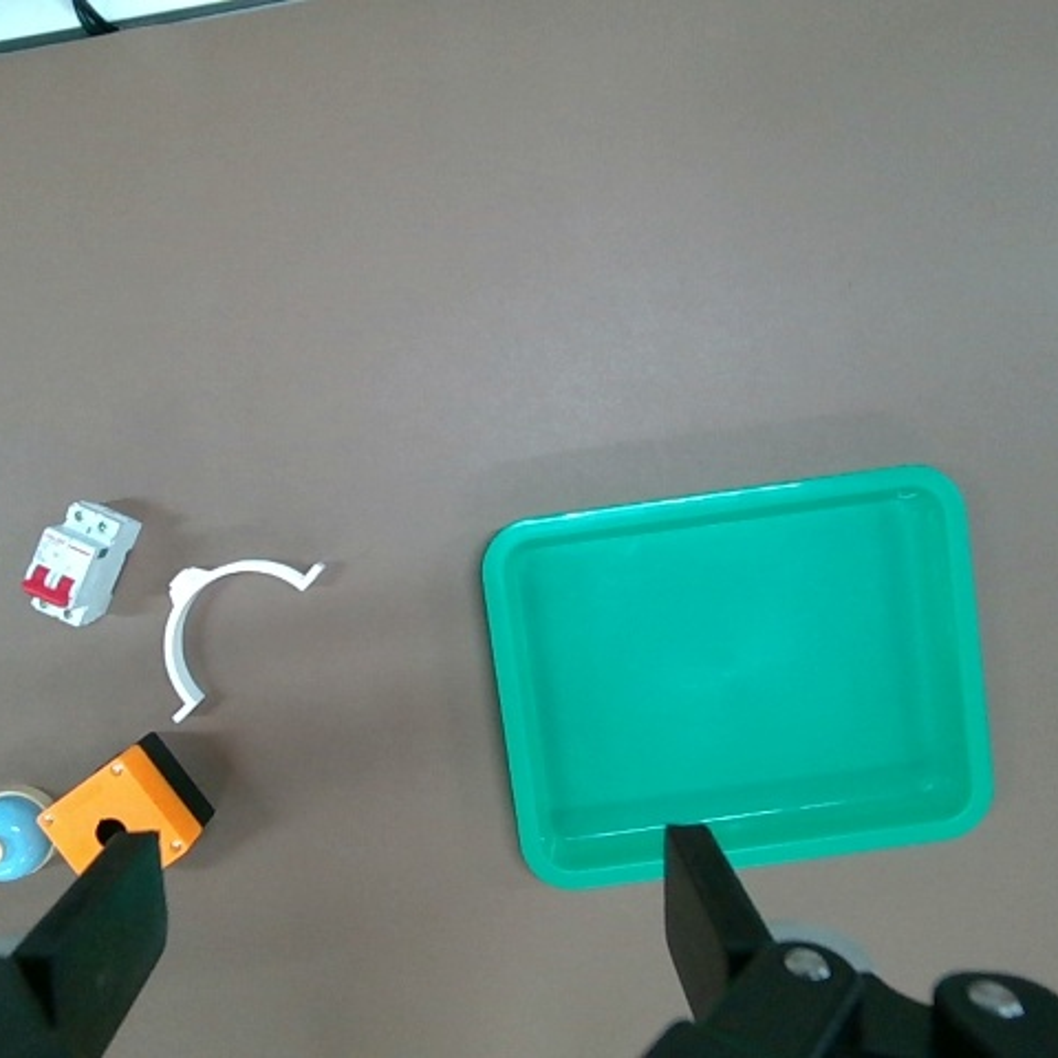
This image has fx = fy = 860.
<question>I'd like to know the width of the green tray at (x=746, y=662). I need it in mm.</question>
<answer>Looks like 331 millimetres.</answer>
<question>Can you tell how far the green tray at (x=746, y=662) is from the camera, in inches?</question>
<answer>Close to 24.3 inches.</answer>
